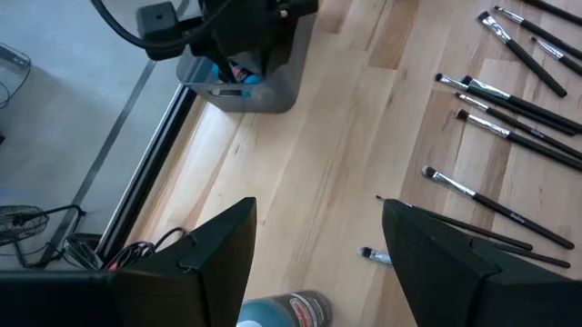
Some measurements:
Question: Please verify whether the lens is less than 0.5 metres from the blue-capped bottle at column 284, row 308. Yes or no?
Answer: Yes.

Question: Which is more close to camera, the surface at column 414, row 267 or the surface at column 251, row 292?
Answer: The surface at column 414, row 267.

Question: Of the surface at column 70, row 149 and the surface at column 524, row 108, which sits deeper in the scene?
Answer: The surface at column 70, row 149.

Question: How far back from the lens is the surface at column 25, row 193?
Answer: Roughly 1.766 metres.

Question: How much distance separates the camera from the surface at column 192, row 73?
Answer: Roughly 0.393 metres.

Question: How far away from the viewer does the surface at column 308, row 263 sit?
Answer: Roughly 0.319 metres.

